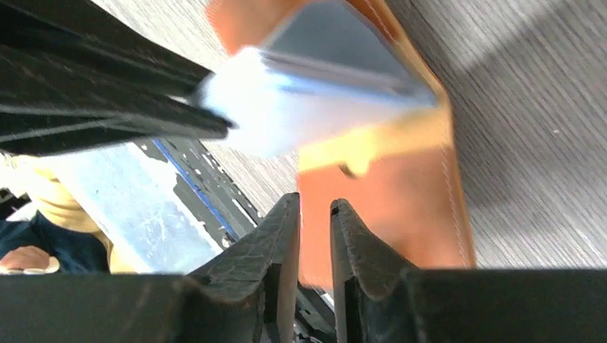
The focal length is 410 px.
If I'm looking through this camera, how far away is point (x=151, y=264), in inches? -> 25.8 in
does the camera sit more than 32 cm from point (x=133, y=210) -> Yep
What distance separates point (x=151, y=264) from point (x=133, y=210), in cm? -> 15.0 cm
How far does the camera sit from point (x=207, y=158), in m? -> 0.316 m
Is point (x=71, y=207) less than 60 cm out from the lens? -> Nope
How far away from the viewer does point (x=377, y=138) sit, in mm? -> 163 mm
